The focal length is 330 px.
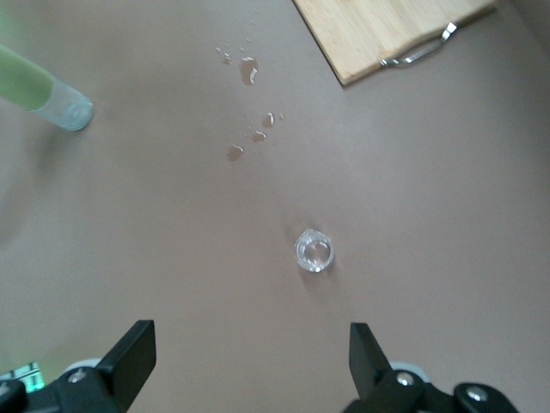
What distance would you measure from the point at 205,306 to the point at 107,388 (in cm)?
40.0

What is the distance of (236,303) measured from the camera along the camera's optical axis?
19.09 inches

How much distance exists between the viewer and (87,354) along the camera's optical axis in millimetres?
525

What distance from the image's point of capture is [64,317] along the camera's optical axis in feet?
1.799

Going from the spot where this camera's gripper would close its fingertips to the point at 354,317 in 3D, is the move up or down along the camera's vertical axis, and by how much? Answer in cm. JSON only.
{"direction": "down", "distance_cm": 8.6}

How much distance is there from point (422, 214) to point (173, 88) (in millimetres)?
459

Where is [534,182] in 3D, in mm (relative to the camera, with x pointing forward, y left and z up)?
(422, -330, 32)

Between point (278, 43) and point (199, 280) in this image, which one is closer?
point (199, 280)

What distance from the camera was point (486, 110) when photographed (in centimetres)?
45.2

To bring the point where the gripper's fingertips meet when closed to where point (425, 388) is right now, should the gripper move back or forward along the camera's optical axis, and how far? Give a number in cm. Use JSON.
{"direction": "back", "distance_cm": 6.3}

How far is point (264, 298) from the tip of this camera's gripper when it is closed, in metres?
0.321

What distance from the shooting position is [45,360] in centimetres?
54.0

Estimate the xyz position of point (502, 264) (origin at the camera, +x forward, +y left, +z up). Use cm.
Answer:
(41.3, -28.2, -7.1)

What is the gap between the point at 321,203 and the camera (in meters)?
0.483

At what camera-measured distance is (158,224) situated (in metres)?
0.540

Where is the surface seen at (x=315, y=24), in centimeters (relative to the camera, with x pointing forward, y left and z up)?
(51.8, -6.0, 28.8)

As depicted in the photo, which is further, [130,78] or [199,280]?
[130,78]

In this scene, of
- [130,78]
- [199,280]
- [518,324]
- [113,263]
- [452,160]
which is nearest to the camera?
[518,324]

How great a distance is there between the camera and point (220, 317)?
48.7cm

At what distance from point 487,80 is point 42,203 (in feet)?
2.484

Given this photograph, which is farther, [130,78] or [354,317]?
[130,78]

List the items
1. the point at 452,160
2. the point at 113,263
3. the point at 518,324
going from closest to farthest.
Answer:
the point at 518,324 → the point at 452,160 → the point at 113,263

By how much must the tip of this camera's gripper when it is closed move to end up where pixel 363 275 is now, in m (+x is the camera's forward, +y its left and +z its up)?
(0.287, -0.128, -0.032)

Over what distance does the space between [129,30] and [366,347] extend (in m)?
0.716

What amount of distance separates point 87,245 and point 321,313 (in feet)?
1.343

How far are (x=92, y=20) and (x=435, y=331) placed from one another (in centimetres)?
81.7

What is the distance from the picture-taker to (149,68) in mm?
604
